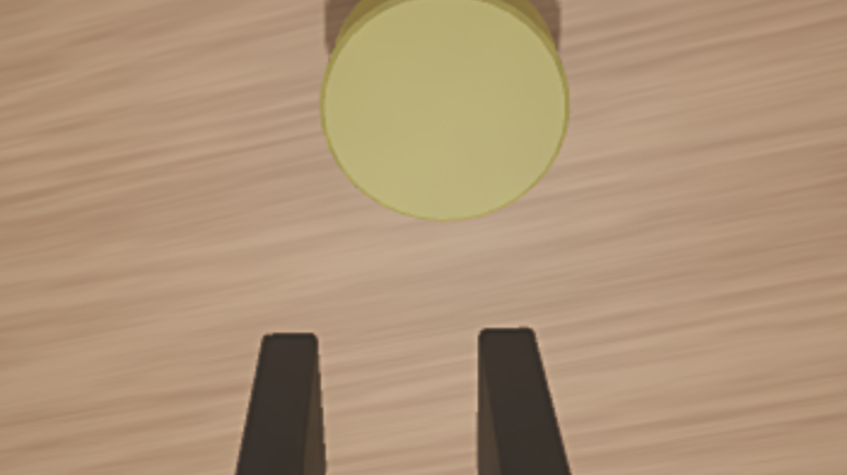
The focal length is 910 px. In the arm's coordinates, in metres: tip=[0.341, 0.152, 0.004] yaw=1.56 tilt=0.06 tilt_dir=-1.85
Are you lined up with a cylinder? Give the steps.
Cylinder: pixel (445, 95)
Spot straight below the gripper: (418, 119)
Error right in the picture ≈ 0.005 m
Error up in the picture ≈ 0.005 m
Picture right, in the arm's axes = (cos(yaw), sin(yaw)) = (cos(1.56), sin(1.56)) = (0.011, 1.000)
Picture up, in the arm's axes = (-sin(yaw), cos(yaw)) = (-1.000, 0.011)
Move = error right × picture right + error up × picture up = 0.005 × (0.011, 1.000) + 0.005 × (-1.000, 0.011) = (-0.005, 0.005) m
Goal = tip + move = (0.341, 0.152) + (-0.005, 0.005) = (0.336, 0.157) m
Length of the move = √((-0.005)² + 0.005²) = 0.007 m
Lined up (within 0.02 m)? 0.007 < 0.02, so yes
